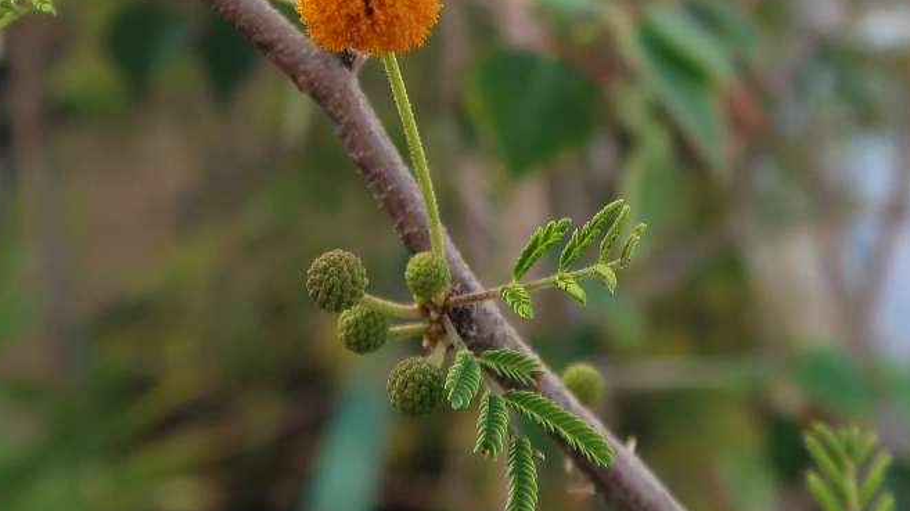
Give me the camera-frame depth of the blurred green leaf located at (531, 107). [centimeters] 27.3 centimeters
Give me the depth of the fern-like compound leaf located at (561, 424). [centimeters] 12.1 centimeters
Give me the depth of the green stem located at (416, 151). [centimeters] 11.8 centimeters
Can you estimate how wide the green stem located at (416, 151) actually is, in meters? 0.001 meters
